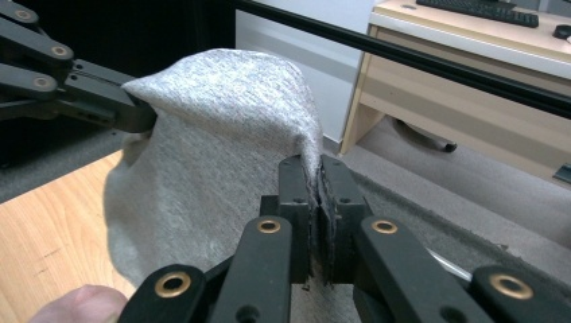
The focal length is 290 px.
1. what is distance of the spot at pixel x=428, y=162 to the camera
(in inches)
62.2 in
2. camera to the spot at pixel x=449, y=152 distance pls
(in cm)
165.6 cm
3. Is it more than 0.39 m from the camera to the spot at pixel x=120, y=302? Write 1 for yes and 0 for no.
0
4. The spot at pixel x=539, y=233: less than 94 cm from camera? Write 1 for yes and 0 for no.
0
